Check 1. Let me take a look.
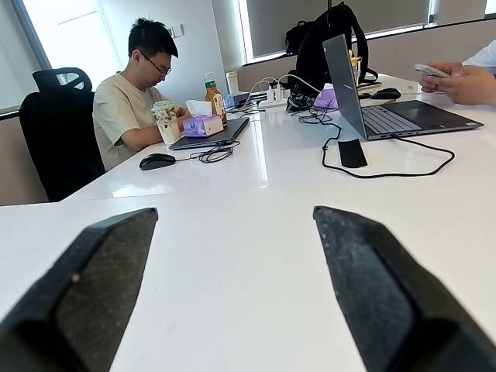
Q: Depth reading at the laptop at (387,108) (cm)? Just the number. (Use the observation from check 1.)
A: 74.9
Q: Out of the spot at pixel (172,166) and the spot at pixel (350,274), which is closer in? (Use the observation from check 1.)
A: spot at pixel (350,274)
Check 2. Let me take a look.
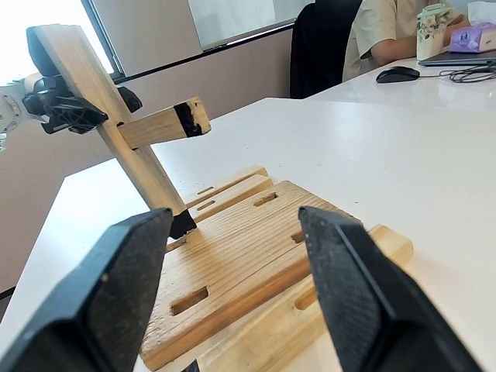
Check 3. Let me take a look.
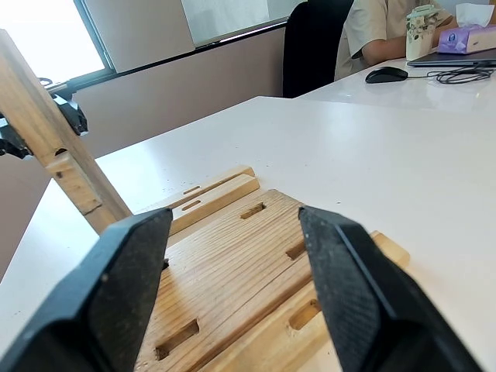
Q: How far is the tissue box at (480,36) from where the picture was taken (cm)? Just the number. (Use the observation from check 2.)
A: 62.2
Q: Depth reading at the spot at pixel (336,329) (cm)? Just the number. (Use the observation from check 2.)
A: 7.3
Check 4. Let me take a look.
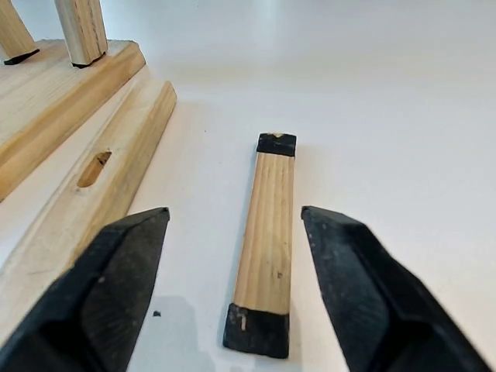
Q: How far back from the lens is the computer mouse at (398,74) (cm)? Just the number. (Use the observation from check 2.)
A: 66.3
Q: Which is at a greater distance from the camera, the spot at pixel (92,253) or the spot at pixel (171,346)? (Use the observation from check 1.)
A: spot at pixel (171,346)
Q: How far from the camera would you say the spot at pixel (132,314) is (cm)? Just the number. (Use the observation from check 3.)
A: 7.1
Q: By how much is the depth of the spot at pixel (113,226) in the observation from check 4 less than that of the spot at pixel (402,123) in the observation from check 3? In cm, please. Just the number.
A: 36.0
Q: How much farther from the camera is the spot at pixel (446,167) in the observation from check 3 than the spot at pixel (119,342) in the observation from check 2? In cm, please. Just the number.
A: 23.4
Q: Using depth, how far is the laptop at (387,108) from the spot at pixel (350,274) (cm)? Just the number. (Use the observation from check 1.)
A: 85.9
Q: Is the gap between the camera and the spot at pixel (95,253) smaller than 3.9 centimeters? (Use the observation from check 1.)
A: Nope
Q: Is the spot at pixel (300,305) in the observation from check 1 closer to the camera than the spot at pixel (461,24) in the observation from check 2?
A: Yep
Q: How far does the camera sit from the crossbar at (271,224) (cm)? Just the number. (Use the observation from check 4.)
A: 12.8
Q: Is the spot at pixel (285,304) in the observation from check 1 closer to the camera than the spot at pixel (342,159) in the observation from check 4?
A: Nope
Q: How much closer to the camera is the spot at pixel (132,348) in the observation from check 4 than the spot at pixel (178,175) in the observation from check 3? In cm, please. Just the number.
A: 41.8
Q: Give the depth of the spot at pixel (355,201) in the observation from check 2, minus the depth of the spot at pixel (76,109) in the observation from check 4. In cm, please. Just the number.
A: 9.7
